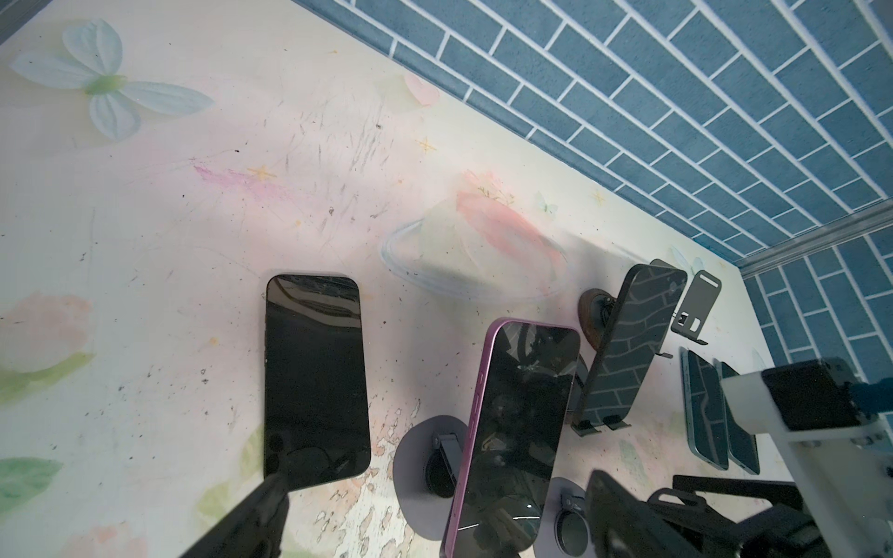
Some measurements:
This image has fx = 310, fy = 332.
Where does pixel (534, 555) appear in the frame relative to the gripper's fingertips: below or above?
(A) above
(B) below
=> (B) below
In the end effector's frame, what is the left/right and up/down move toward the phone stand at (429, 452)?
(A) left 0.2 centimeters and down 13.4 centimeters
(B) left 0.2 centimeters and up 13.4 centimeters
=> (A) left 0.2 centimeters and down 13.4 centimeters
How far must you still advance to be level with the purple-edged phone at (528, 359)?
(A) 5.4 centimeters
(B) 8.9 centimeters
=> (B) 8.9 centimeters
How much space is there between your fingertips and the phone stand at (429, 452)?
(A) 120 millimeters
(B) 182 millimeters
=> (B) 182 millimeters
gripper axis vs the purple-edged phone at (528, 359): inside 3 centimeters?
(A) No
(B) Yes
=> (A) No
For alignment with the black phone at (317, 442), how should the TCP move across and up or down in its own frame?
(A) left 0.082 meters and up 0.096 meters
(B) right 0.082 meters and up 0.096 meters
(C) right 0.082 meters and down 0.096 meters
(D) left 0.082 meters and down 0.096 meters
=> (D) left 0.082 meters and down 0.096 meters
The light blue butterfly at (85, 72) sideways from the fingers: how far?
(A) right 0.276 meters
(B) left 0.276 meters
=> (B) left 0.276 meters
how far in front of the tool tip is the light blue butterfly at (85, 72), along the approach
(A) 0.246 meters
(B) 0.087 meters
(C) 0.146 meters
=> (A) 0.246 meters
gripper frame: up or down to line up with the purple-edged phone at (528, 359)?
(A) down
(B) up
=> (A) down
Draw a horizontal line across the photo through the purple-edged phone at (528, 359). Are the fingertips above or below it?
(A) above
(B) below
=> (B) below
